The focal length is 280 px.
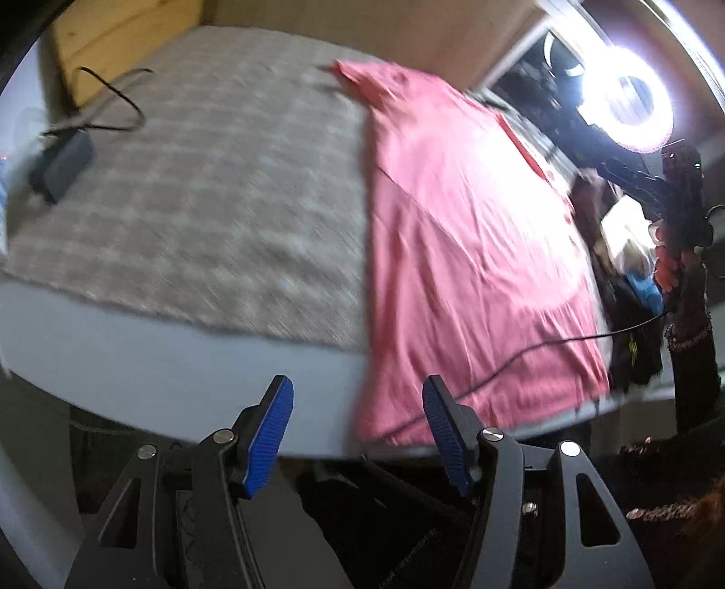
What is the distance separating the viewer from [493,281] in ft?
0.886

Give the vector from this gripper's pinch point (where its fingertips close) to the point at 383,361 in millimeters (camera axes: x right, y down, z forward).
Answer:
(18, 7, 70)

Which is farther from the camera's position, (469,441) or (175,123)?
(175,123)

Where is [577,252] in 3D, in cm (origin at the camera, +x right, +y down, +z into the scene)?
(41.9, -10.0, 40.9)

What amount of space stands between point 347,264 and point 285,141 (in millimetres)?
138

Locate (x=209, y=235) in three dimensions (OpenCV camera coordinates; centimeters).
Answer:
(-10.7, -4.9, 17.5)

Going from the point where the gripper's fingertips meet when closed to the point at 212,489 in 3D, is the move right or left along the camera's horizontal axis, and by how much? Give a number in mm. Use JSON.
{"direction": "left", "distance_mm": 36}

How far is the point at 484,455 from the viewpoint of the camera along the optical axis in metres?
0.067

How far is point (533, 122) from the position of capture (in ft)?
1.802

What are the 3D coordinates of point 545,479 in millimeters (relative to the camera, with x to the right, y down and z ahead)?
(56, 52, 57)

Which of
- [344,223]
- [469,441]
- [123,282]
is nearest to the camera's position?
[469,441]

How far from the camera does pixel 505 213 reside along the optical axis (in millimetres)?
326

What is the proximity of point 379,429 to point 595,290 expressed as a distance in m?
0.527

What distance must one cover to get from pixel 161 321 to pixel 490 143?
0.519 metres

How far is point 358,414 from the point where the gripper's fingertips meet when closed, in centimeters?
6.8

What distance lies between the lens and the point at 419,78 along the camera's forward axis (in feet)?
1.212

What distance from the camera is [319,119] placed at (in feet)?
0.823

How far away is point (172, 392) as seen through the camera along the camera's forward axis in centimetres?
14.0

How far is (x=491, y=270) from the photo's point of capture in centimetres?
27.4

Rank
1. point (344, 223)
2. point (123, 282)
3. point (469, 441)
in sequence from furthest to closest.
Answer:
1. point (344, 223)
2. point (123, 282)
3. point (469, 441)

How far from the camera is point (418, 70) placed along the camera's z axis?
0.392 metres

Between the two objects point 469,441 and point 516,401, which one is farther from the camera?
point 516,401

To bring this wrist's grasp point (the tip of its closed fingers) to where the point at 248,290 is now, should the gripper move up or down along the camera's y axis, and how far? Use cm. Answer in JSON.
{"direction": "up", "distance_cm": 4.4}

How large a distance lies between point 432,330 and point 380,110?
278 mm

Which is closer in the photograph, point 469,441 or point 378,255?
point 469,441

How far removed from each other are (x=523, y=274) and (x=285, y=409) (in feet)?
1.024

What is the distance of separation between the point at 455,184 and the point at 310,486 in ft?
1.090
